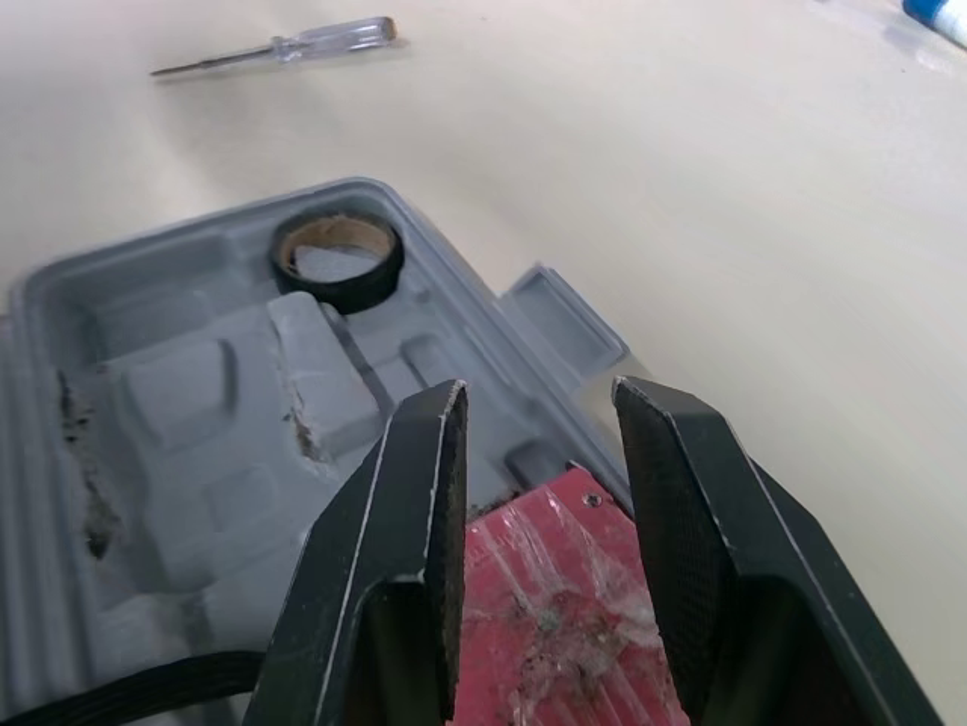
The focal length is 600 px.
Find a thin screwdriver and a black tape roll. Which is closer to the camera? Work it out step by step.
Thin screwdriver: pixel (327, 41), depth ≈ 30.1 cm
Black tape roll: pixel (357, 294), depth ≈ 17.2 cm
Comparison: 17.2 < 30.1
Closer to the camera: black tape roll
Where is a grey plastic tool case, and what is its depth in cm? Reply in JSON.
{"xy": [189, 407], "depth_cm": 15.1}
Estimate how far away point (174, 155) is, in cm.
23.8
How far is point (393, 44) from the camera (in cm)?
31.1
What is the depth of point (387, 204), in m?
0.197
